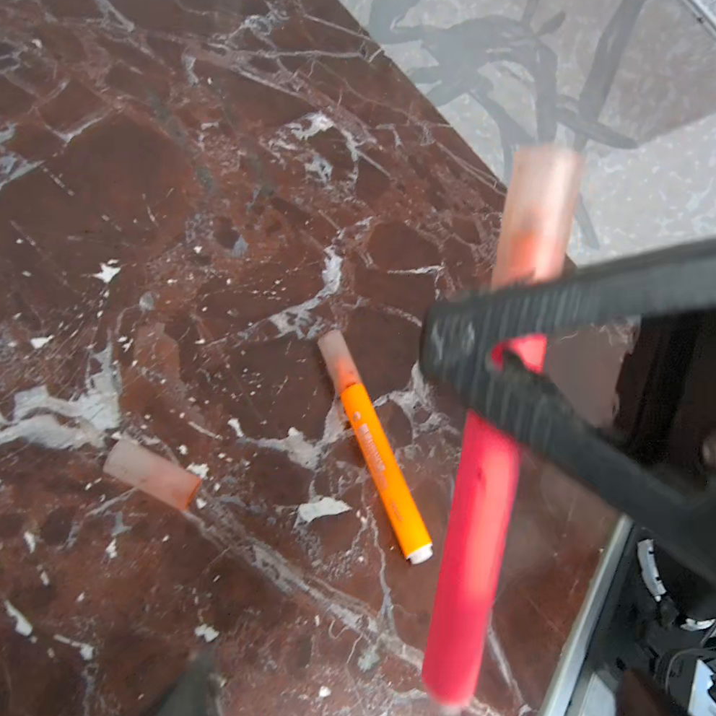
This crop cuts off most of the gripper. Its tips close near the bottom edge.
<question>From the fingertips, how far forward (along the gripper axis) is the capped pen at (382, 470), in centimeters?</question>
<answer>approx. 16.4 centimeters</answer>
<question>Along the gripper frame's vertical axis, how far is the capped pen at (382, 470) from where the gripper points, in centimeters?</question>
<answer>down: 5.3 centimeters</answer>
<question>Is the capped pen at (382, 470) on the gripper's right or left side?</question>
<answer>left</answer>
